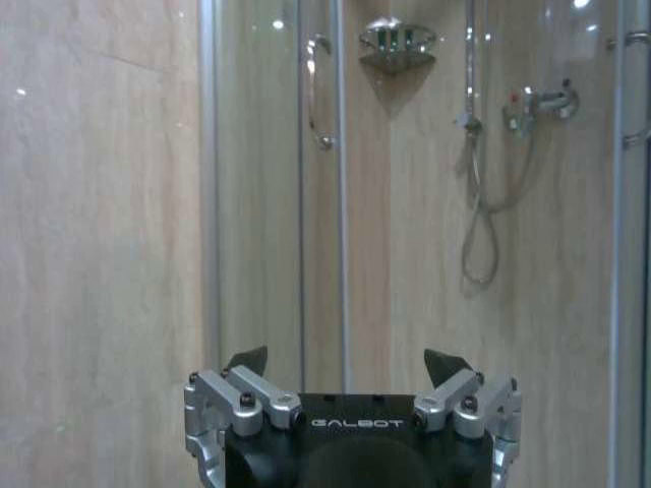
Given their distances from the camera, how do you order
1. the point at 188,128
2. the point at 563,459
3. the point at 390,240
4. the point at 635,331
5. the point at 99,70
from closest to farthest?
the point at 635,331
the point at 99,70
the point at 188,128
the point at 563,459
the point at 390,240

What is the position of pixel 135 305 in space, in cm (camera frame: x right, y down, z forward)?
(-45.3, 10.0, 77.8)

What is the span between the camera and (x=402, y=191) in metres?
1.389

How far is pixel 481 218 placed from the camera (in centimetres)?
116.8

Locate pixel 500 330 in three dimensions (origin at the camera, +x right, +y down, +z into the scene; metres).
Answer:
(0.584, 0.210, 1.125)

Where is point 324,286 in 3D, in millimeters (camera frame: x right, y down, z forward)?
(-8, 52, 613)

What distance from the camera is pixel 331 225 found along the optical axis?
0.606 metres

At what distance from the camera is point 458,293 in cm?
122.4

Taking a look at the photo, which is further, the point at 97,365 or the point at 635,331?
the point at 97,365

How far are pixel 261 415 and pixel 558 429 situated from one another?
1.193 metres

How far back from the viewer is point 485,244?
116.0 cm

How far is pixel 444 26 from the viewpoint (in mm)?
1259

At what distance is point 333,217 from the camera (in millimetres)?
604

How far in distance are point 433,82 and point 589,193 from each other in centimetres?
60.5

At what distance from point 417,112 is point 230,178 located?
0.816m

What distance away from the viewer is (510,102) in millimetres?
1100

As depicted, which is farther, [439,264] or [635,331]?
[439,264]

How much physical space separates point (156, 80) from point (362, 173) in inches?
29.89

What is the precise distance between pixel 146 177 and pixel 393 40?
0.982 metres

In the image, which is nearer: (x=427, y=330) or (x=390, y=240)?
(x=427, y=330)

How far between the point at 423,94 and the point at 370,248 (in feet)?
1.665

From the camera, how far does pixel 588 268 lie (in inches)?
37.87

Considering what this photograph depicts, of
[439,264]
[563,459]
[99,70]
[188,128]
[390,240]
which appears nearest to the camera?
[99,70]
